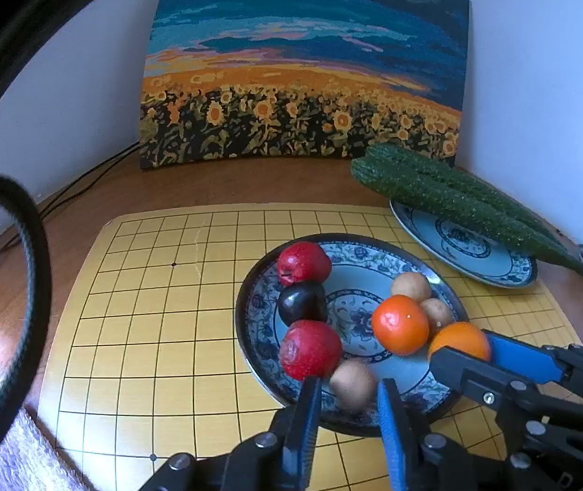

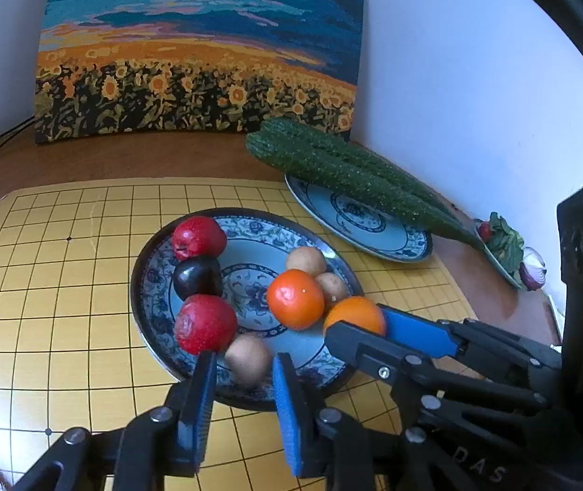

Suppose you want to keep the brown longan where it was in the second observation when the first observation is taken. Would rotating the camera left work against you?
yes
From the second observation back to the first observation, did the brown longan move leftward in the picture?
no
